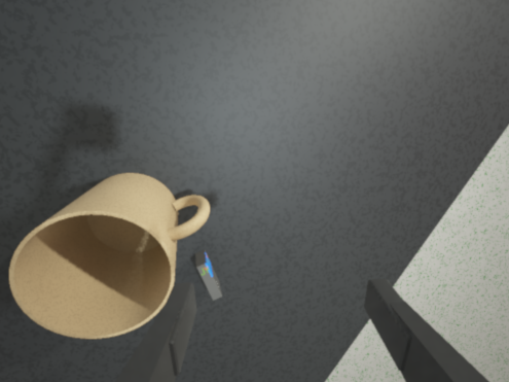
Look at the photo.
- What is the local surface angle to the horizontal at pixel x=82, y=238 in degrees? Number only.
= 90
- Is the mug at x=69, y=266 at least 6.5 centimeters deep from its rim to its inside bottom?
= yep
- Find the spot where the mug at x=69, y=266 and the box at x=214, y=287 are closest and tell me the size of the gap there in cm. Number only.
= 3.7
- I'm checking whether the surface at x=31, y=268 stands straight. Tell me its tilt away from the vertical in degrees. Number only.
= 0
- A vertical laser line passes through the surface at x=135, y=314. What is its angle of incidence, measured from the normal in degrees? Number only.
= 90
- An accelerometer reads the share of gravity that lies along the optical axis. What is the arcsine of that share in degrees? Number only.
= 69
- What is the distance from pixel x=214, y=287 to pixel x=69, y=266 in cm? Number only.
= 14.3
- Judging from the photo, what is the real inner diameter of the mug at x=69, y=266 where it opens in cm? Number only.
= 9.0
